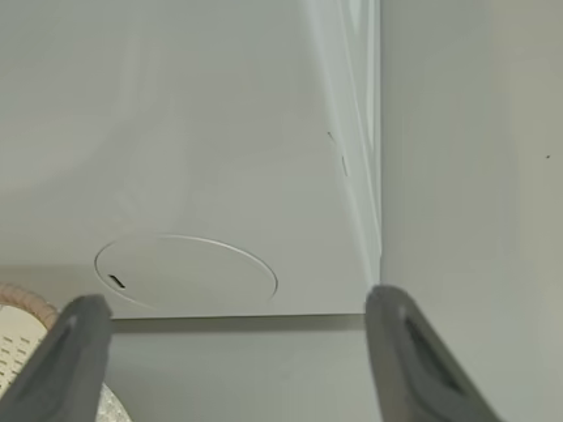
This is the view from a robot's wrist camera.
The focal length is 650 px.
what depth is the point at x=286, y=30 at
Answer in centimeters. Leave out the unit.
20.2
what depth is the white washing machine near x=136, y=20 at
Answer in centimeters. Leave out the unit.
20.4
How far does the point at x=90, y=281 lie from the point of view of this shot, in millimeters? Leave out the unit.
388
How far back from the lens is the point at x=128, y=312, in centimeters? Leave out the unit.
42.4
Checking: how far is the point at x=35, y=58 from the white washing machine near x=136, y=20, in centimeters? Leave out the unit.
4.5
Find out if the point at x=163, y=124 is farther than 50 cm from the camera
no
